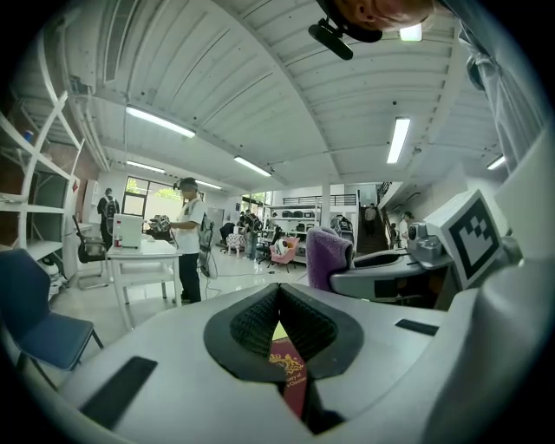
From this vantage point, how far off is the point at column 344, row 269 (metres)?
0.13m
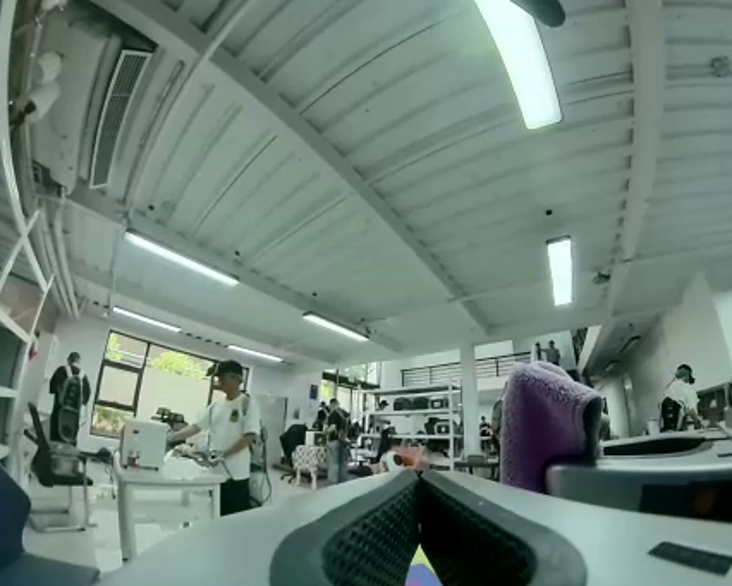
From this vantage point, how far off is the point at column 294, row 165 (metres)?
2.07m
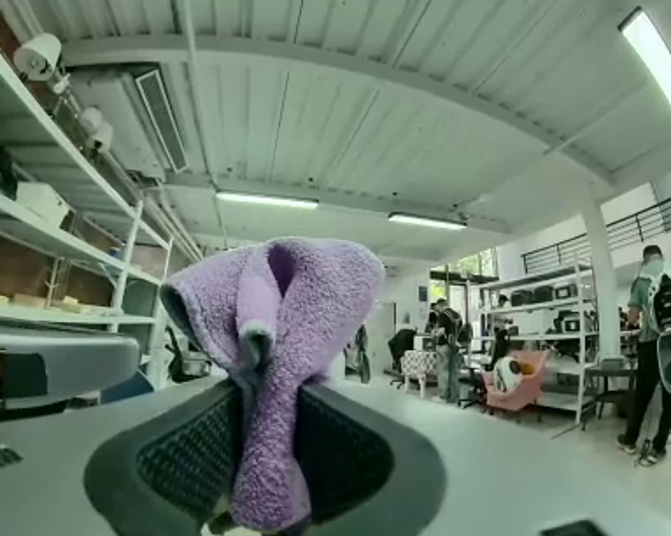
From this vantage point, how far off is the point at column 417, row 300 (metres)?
6.08m
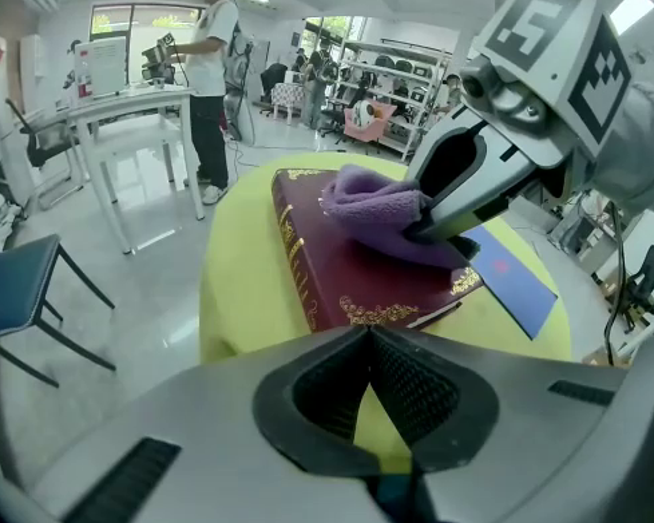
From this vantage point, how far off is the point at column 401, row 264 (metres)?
0.16m
